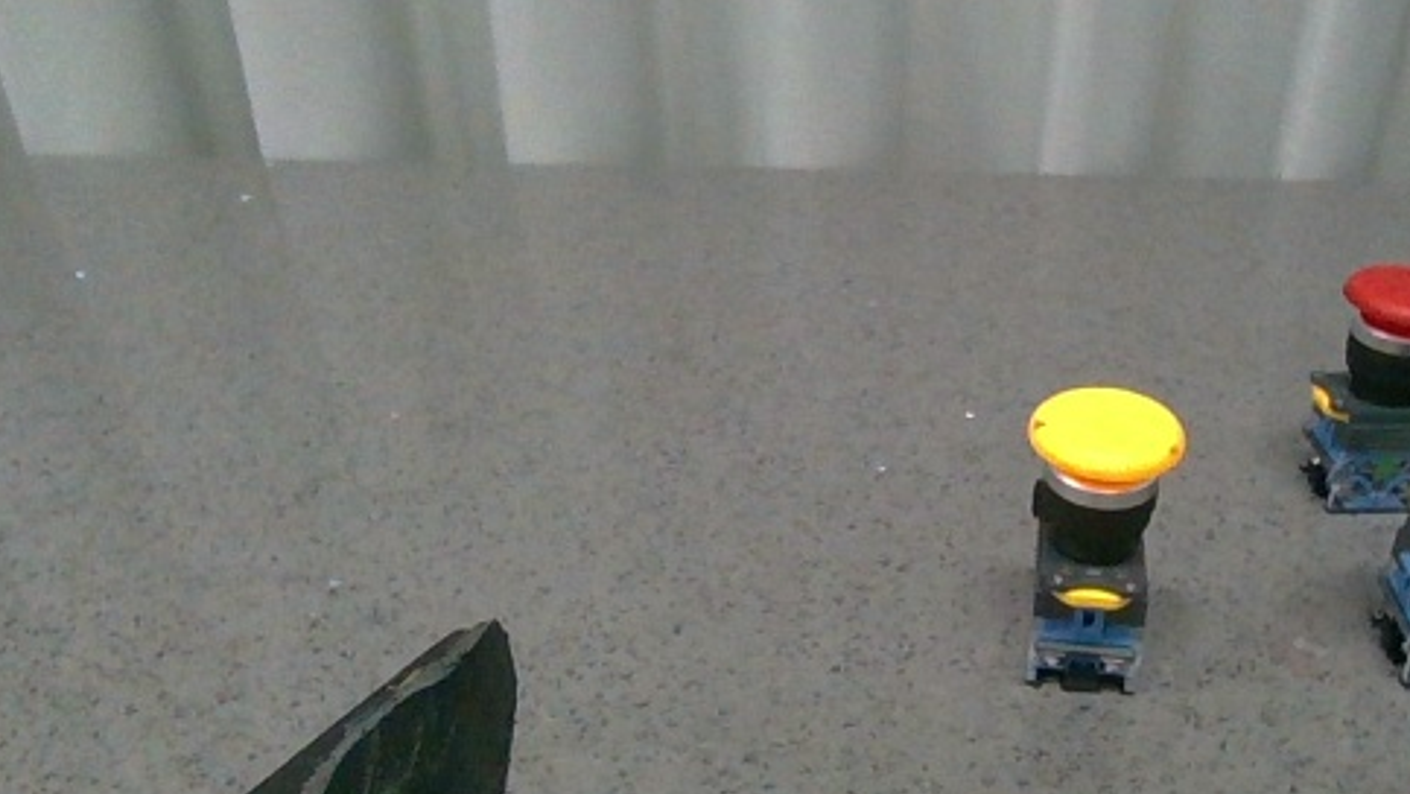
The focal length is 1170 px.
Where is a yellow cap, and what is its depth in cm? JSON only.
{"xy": [1113, 439], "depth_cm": 28.6}
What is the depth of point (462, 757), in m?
0.087
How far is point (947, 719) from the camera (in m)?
0.302
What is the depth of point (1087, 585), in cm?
29.0
